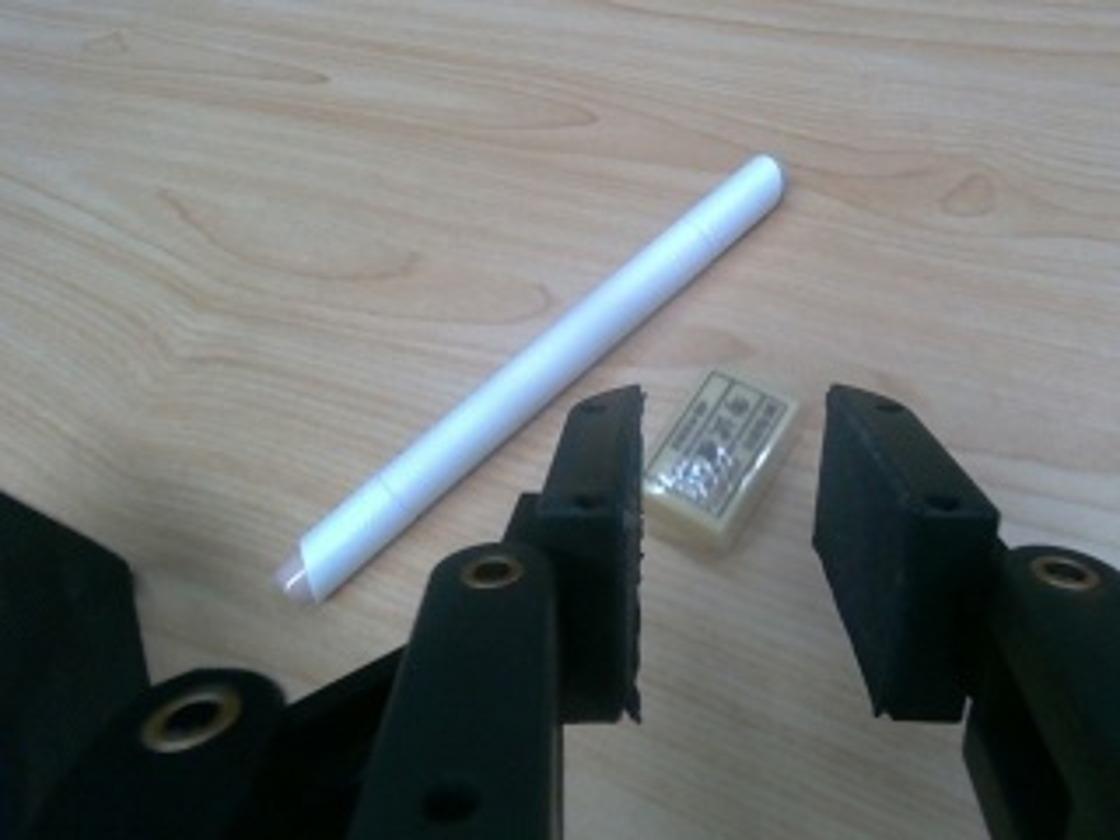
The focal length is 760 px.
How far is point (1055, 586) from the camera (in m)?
0.07
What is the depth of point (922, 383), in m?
0.16
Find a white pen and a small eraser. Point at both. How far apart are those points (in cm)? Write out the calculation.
White pen: pixel (537, 372), depth ≈ 16.8 cm
Small eraser: pixel (715, 460), depth ≈ 14.8 cm
Offset across the image ≈ 4.2 cm
Depth offset = 16.8 - 14.8 = 2.0 cm
Straight-line distance = √(offset across the image² + depth offset²) = √(4.2² + 2.0²) = 4.7 cm
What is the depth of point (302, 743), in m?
0.06
